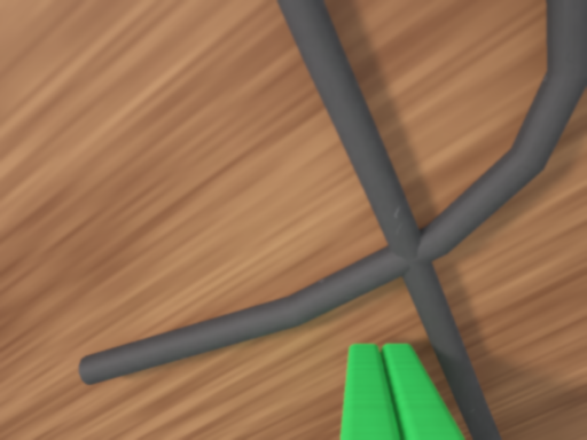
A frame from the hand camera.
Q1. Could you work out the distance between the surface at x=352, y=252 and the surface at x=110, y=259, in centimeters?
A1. 4.3 centimeters

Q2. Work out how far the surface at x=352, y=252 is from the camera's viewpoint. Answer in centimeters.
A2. 8.5 centimeters

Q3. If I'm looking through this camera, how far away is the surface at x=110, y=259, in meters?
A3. 0.087 meters

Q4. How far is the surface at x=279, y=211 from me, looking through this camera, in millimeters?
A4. 82 millimeters

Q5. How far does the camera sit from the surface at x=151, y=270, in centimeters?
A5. 8.8 centimeters

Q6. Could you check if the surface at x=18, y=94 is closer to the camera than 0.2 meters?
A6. yes

